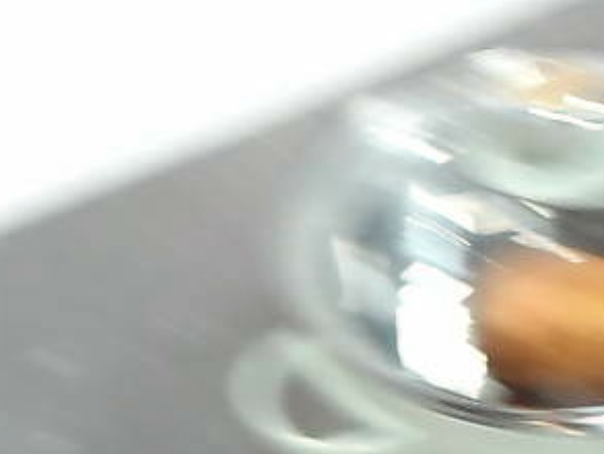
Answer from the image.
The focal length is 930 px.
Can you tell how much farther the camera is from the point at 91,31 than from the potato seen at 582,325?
0.350 m

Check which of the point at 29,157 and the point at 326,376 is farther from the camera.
the point at 29,157

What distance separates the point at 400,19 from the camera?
0.849 m

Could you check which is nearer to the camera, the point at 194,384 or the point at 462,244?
the point at 462,244

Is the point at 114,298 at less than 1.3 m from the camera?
yep

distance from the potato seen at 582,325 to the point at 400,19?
0.516 m

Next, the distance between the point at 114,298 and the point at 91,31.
0.215 m

